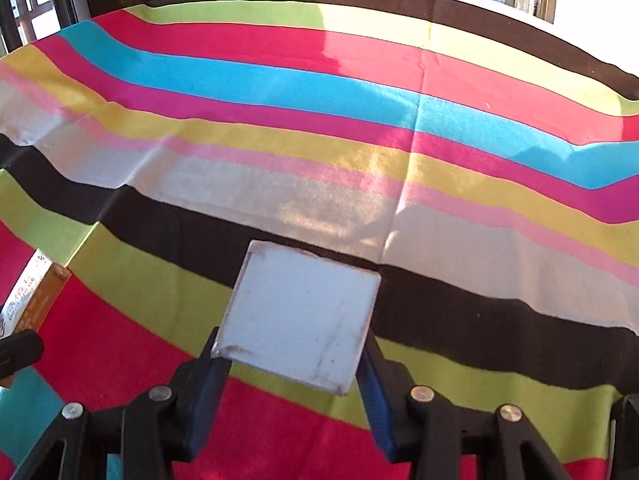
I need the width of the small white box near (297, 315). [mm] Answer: Best guess: 44 millimetres.
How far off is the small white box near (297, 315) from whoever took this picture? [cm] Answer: The small white box near (297, 315) sits about 10 centimetres away.
